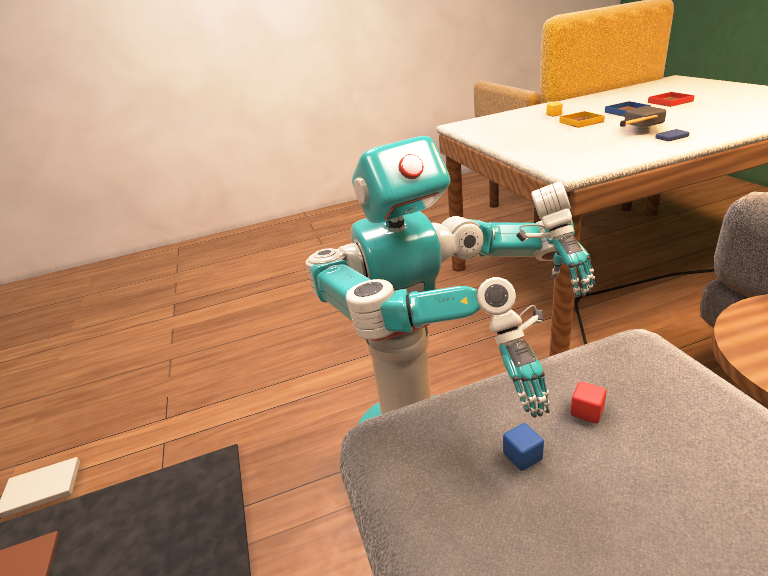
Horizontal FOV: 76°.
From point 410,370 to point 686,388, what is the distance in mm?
592

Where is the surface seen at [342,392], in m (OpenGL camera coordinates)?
(-0.159, -0.400, -1.875)

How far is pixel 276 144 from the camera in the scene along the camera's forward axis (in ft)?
10.734

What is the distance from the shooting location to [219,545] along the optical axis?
1382 millimetres

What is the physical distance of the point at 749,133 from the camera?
63.40 inches

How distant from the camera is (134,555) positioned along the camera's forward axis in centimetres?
138.8

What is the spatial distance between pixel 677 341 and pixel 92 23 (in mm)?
3277

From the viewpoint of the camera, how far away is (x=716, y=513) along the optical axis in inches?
28.00

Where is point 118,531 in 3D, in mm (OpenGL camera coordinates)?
(-793, -727, -1461)

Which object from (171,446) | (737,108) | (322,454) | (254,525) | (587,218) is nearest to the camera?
(254,525)

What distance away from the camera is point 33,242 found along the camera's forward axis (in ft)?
10.070

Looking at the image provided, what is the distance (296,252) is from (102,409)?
1.377 m

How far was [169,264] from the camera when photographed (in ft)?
10.058

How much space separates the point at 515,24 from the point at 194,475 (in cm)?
342.1

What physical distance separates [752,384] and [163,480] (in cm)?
168.4

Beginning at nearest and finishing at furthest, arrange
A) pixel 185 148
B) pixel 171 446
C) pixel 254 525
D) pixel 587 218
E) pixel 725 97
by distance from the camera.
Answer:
1. pixel 254 525
2. pixel 171 446
3. pixel 725 97
4. pixel 587 218
5. pixel 185 148

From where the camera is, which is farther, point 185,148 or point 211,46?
point 185,148

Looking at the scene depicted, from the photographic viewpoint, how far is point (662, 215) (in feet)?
9.200

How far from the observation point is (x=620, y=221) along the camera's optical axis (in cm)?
280.5

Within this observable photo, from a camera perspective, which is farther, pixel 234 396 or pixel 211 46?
pixel 211 46

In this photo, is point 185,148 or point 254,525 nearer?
point 254,525

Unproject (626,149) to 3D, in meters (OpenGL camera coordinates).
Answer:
(0.806, 0.460, -1.626)

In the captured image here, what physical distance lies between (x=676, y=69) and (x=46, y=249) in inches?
169.71
